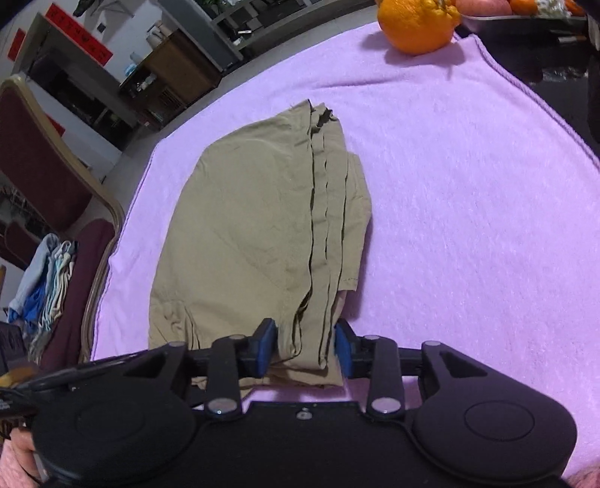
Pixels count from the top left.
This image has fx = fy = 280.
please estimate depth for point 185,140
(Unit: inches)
about 18.6 inches
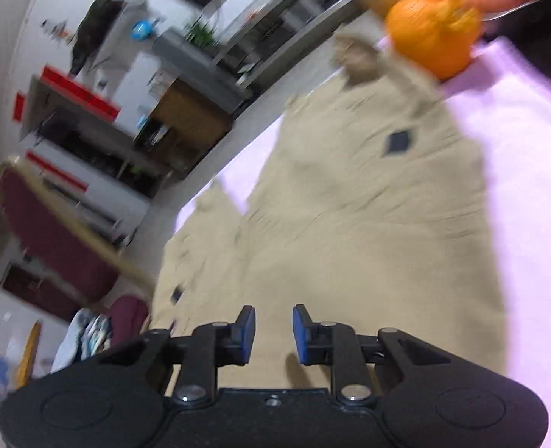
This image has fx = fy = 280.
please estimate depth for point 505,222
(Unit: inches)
about 5.3 inches
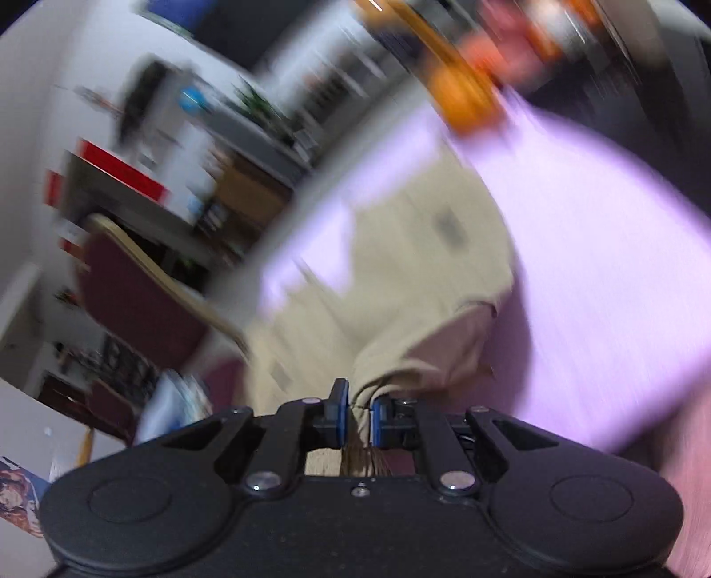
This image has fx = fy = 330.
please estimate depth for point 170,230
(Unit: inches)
about 142.8 inches
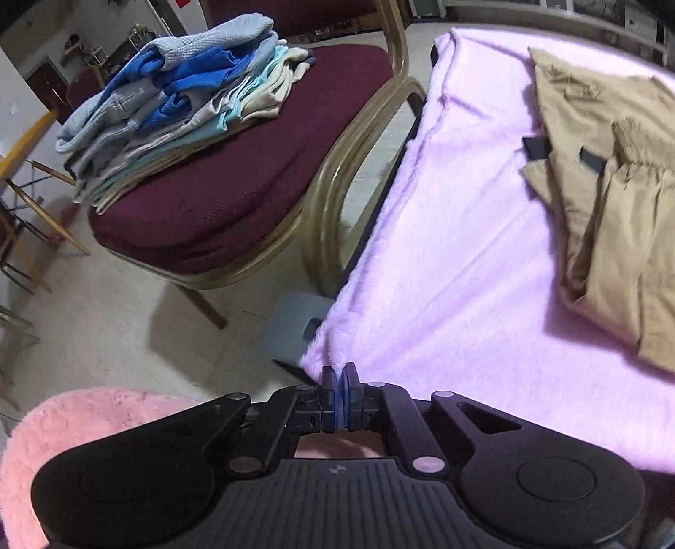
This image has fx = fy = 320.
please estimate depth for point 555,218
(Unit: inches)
about 6.1 inches
